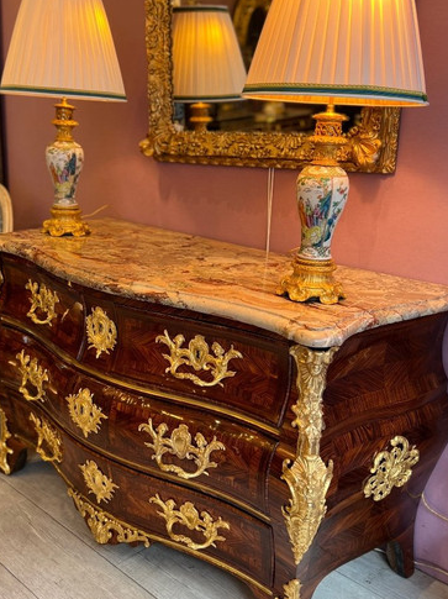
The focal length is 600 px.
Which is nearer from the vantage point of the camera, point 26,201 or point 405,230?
point 405,230

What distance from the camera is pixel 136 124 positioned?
2.42m

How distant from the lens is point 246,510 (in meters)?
1.49

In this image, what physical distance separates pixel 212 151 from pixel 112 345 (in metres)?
0.82

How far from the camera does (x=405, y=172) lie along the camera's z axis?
1.72 metres

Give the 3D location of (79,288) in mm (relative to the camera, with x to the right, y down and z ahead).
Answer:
(-415, -31, 1729)

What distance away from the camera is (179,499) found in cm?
161

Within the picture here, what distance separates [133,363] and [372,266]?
77 centimetres

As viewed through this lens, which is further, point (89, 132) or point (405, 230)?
point (89, 132)

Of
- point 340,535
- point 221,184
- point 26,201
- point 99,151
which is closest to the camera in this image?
point 340,535

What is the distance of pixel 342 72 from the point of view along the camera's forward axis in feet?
3.82

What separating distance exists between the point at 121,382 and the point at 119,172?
3.83 feet

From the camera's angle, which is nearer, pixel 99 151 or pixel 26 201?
pixel 99 151

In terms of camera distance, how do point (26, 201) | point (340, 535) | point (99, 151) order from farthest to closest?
point (26, 201) > point (99, 151) > point (340, 535)

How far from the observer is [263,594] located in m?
1.53

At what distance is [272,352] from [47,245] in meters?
0.93

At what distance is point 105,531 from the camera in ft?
6.07

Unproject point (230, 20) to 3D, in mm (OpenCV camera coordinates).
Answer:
(20, -913, 2006)

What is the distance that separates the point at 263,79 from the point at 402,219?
0.70m

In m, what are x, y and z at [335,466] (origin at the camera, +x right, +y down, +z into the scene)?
(0.26, 0.39, 1.40)

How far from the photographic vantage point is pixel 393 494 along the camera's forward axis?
1.64 meters

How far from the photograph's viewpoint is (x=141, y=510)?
5.65 feet

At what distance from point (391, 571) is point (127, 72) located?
2046mm
